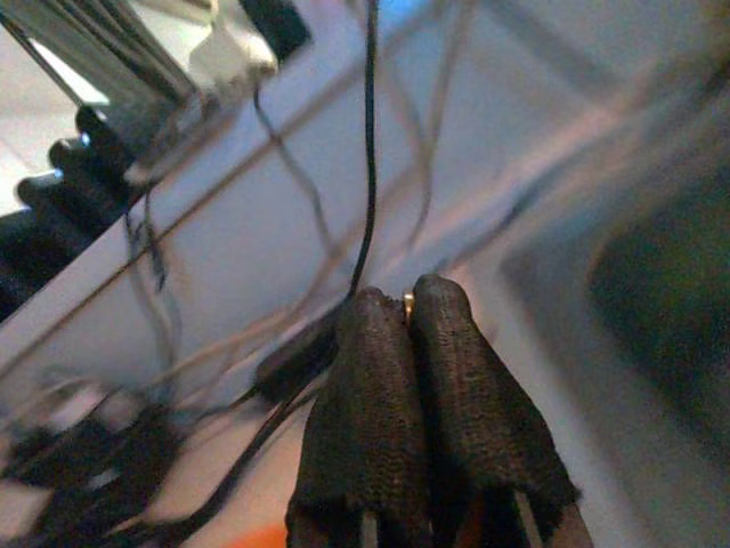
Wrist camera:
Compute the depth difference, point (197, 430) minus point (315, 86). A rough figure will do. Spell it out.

five inches

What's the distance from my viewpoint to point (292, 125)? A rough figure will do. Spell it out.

sixteen inches

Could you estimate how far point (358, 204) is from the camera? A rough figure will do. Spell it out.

seventeen inches

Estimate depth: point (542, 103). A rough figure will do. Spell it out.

fifteen inches

